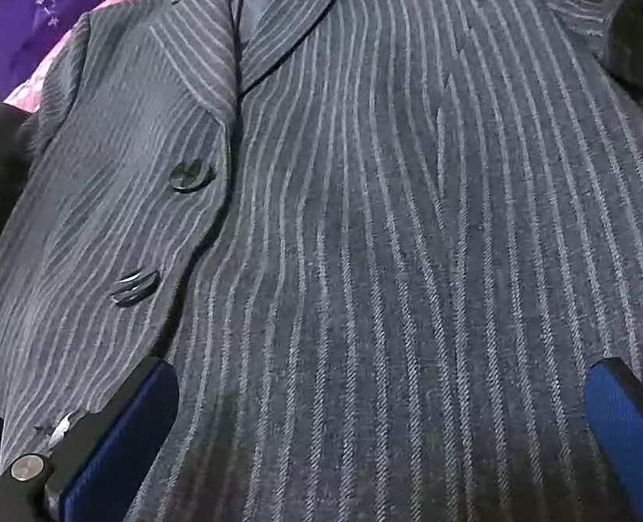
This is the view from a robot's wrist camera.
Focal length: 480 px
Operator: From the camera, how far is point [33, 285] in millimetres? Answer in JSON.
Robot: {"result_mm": 203}
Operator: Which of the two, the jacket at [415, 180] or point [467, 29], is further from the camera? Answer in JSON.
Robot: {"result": "point [467, 29]"}
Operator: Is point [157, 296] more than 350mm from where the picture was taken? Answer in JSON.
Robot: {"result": false}
